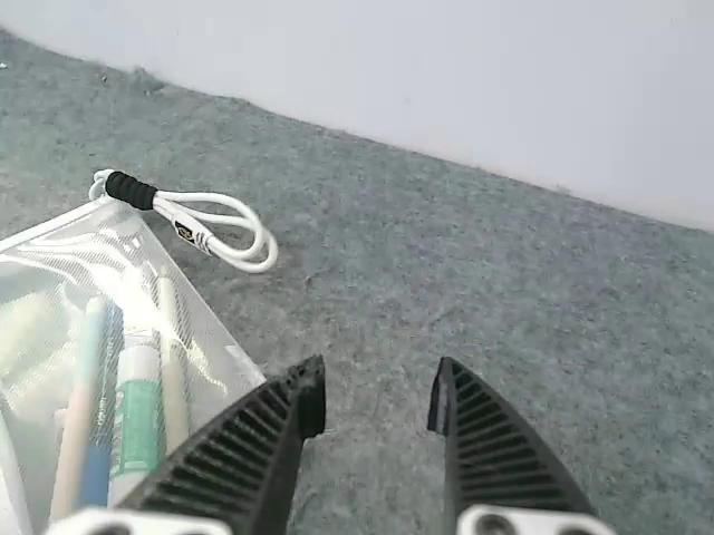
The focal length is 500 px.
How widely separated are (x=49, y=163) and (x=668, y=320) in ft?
1.493

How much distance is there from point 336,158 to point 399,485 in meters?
0.261

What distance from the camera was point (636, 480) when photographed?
0.244 meters

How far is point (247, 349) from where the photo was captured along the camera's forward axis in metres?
0.289

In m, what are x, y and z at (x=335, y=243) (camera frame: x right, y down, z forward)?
(-0.022, -0.017, 0.346)

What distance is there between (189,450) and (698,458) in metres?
0.264

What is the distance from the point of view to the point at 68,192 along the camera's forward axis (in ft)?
1.211

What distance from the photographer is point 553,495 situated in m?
0.083

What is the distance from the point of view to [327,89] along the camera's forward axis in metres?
0.465

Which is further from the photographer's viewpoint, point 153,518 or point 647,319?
point 647,319

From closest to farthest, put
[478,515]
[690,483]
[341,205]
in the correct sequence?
[478,515] < [690,483] < [341,205]

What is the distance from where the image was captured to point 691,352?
11.69 inches

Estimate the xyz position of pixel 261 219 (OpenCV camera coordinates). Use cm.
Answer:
(-7.5, -3.5, 35.8)

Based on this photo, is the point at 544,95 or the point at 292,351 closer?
the point at 292,351

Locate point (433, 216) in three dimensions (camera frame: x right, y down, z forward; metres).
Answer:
(0.049, -0.038, 0.370)

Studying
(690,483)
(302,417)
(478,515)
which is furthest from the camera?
(690,483)

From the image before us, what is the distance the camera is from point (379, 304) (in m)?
0.313

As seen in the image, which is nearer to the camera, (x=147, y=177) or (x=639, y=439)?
(x=639, y=439)

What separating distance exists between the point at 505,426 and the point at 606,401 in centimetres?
20.4

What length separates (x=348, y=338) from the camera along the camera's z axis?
0.294m

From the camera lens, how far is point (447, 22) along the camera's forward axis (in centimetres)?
39.5

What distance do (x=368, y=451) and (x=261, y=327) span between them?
0.324ft
